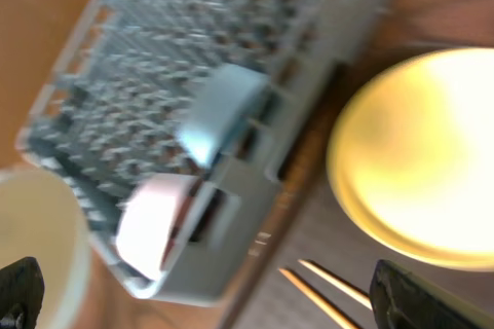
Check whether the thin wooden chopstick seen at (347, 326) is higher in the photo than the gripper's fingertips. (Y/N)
N.
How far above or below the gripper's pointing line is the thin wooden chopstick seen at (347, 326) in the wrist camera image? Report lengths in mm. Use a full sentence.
The TCP, moving up or down in the tool frame to center on the thin wooden chopstick seen at (347, 326), needs to go 176 millimetres down.
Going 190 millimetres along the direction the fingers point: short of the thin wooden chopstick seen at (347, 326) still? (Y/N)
N
